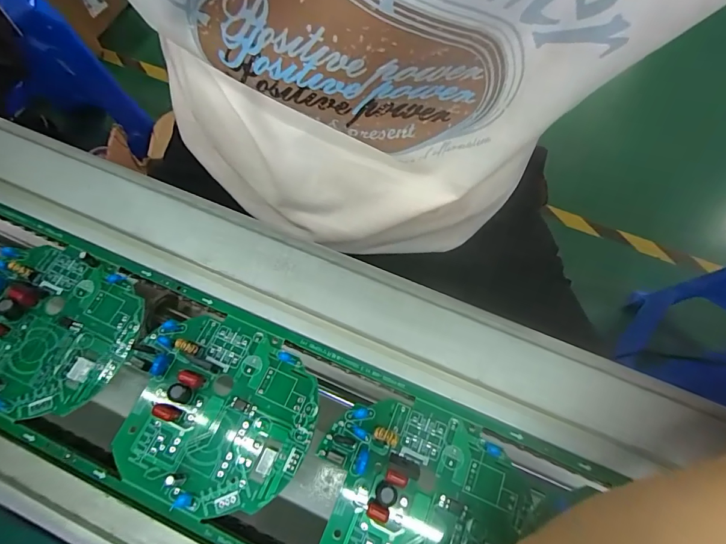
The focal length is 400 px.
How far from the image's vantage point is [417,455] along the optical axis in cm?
18.7

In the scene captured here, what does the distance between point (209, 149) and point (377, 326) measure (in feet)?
0.72

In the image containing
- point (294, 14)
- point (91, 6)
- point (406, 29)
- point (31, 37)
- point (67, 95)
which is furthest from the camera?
point (91, 6)

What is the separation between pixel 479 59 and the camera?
197 millimetres

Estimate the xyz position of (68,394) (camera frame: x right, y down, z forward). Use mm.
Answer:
(-142, 59, 194)

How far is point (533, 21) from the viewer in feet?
0.59

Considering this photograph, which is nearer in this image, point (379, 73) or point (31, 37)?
point (379, 73)

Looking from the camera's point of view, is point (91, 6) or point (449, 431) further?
point (91, 6)

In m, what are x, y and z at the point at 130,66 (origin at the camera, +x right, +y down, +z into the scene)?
(-0.781, -0.690, 1.353)

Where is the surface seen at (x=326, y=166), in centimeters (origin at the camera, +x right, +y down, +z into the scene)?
(-2.5, -7.2, 27.7)

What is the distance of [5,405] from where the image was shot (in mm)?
191

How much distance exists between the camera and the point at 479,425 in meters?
0.19

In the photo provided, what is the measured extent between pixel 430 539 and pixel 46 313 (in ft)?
0.72

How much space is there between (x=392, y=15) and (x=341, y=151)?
0.11 m

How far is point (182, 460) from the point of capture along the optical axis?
0.18 m

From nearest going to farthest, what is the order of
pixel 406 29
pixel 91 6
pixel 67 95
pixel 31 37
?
pixel 406 29
pixel 31 37
pixel 67 95
pixel 91 6

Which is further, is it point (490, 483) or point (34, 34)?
point (34, 34)

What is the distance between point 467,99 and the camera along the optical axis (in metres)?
0.22

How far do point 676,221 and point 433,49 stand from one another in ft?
5.04

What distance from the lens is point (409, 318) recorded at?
0.20 m

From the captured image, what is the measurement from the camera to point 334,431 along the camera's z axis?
0.625 feet

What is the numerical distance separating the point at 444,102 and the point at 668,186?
1473mm

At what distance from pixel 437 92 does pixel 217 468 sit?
0.21 meters
